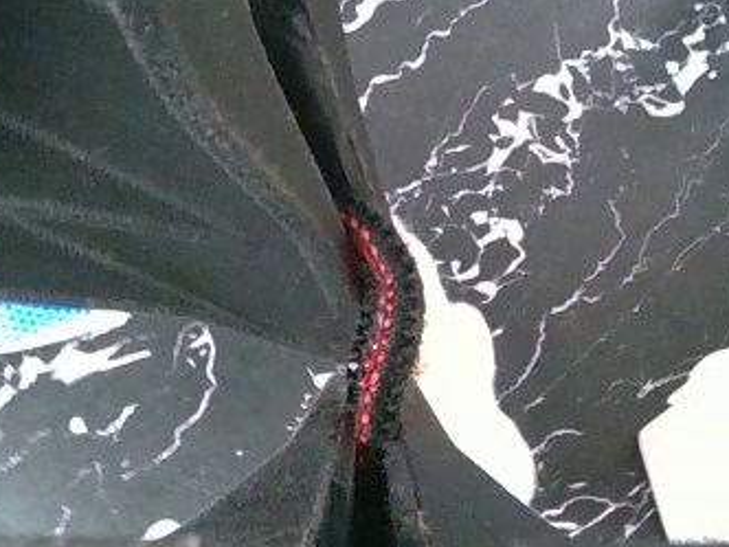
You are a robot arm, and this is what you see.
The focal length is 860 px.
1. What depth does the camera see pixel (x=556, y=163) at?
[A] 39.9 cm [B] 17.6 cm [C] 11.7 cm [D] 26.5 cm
[A] 39.9 cm
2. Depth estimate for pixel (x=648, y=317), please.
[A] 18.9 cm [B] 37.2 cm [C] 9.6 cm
[B] 37.2 cm
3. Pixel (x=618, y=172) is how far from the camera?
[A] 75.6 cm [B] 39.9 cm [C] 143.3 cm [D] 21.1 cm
[B] 39.9 cm
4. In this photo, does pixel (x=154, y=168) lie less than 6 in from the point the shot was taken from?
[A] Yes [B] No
[A] Yes
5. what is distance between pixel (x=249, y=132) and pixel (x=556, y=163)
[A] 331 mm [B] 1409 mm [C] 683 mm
[A] 331 mm
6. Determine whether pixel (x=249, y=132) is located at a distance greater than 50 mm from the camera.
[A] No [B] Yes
[B] Yes
